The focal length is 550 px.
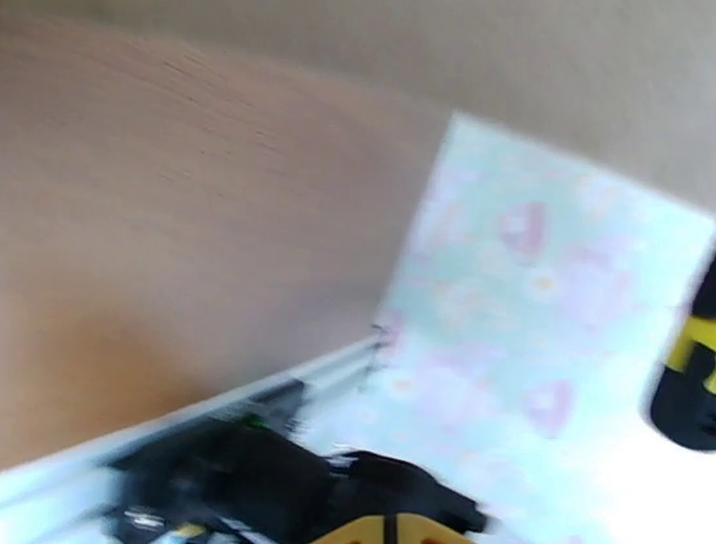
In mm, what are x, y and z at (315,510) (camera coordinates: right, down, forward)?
(-22, 113, 244)

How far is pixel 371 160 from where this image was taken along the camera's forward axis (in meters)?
0.36

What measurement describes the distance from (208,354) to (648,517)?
0.52m

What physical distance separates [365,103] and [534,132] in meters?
0.27

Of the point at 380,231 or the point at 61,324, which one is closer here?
the point at 61,324

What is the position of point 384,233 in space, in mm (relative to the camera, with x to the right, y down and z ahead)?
(22, -32, 455)

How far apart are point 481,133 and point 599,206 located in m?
0.15

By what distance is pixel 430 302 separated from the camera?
58.6cm

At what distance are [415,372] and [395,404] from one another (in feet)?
0.14

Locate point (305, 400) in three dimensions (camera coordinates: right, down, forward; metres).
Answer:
(-0.040, 0.096, 0.405)

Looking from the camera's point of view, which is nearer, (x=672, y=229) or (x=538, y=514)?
(x=672, y=229)

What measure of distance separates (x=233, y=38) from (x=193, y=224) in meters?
0.15

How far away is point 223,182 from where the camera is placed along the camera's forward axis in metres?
0.22

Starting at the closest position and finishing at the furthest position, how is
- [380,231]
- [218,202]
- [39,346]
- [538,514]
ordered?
[39,346] → [218,202] → [380,231] → [538,514]

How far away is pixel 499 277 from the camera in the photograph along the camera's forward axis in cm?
56.2

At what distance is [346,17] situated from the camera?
0.06 metres

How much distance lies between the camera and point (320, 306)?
385 mm

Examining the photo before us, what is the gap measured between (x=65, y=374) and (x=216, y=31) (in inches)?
5.99

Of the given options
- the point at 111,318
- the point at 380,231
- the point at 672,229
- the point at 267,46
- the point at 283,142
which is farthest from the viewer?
the point at 672,229

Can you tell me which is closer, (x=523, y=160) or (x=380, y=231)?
(x=380, y=231)

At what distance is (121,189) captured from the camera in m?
0.17

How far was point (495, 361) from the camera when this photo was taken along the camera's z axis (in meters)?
0.56

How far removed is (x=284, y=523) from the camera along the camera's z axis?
9.58 inches
